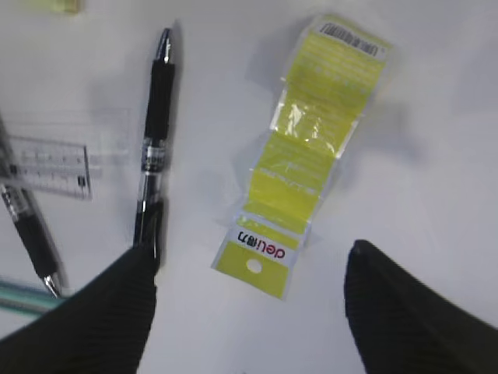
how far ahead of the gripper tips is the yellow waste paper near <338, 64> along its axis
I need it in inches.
2.3 inches
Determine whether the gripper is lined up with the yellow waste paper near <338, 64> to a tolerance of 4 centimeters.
No
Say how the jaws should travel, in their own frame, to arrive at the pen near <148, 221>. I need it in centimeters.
Left: 5.3 centimeters, down: 3.9 centimeters, forward: 8.3 centimeters
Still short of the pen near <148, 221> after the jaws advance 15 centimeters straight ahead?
No
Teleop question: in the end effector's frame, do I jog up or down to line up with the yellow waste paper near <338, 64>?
Up
